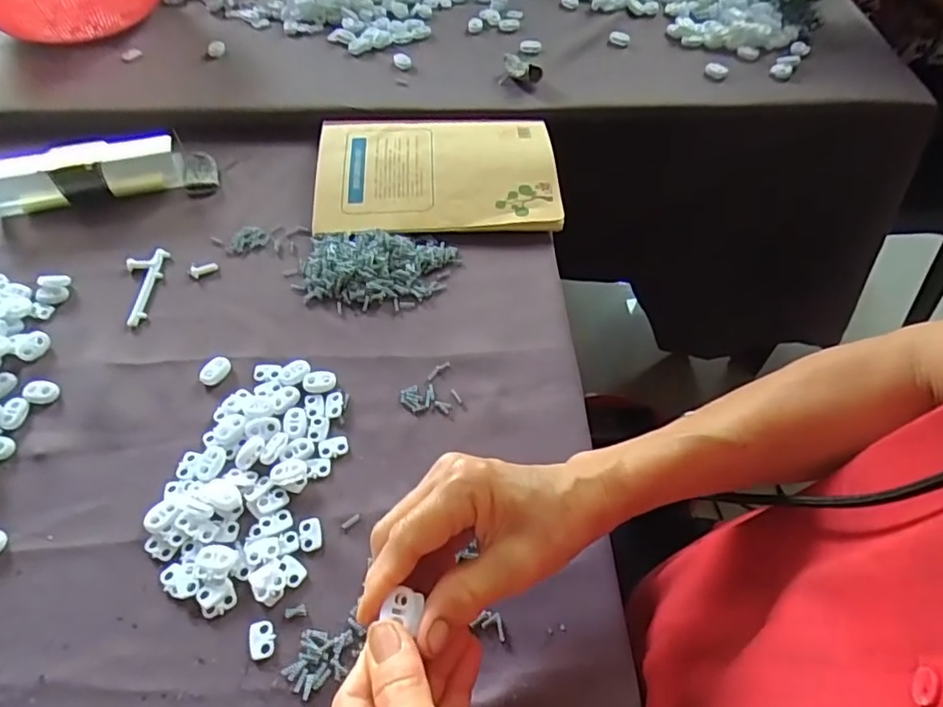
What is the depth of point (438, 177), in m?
0.523
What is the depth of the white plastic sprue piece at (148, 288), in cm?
46.5
